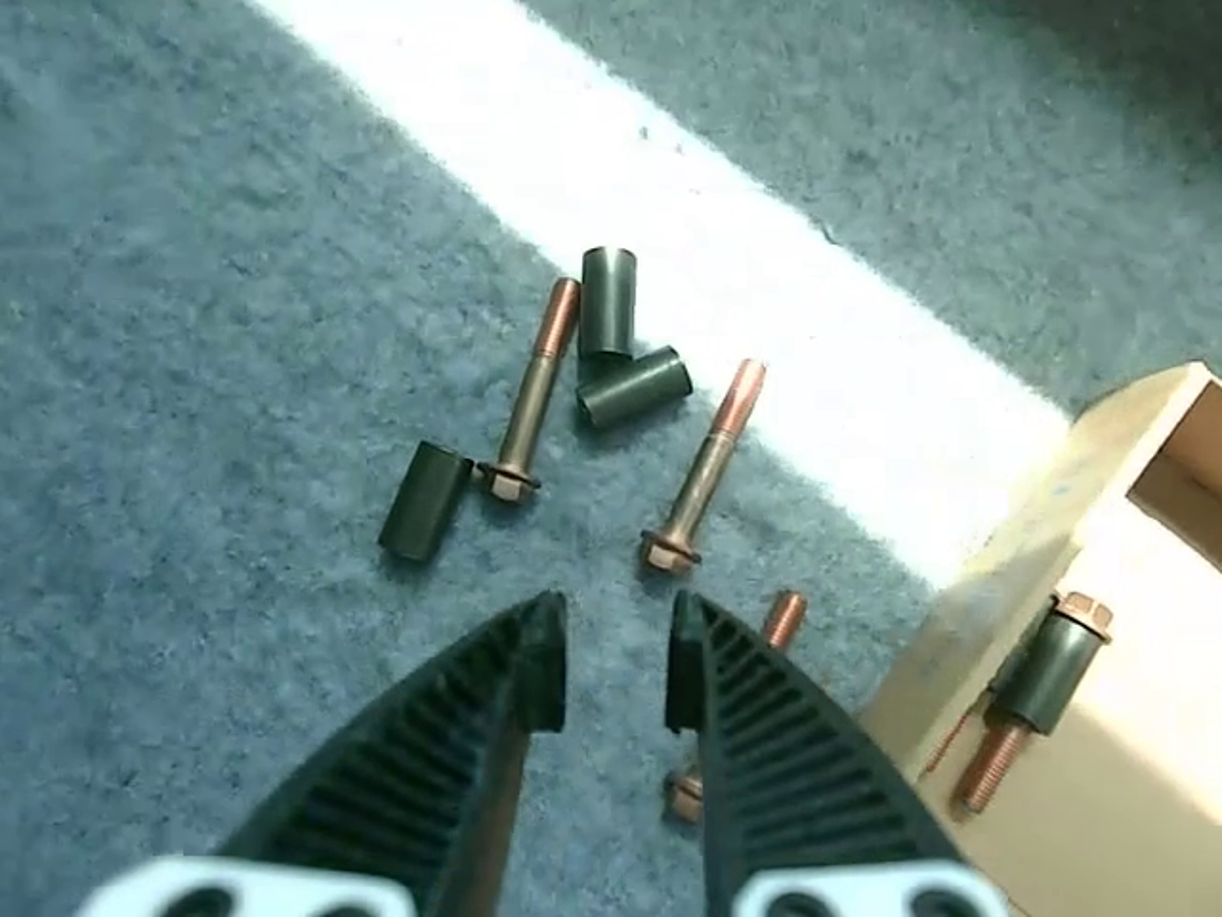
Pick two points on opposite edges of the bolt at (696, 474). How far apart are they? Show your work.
True size ~ 6.4 cm
Edges: (662, 569), (729, 384)
Apparent size = sqrt((729 - 662)**2 + (569 - 384)**2) = 197 px
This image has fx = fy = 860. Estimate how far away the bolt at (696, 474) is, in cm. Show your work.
Depth = focal length * true size / apparent size = 860 * 6.4 / 197 = 27.9 cm
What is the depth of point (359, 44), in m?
0.287
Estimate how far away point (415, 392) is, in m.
0.273
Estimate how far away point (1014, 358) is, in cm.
29.2
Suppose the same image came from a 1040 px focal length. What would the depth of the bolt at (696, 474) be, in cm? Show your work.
Depth = focal length * true size / apparent size = 1040 * 6.4 / 197 = 33.8 cm
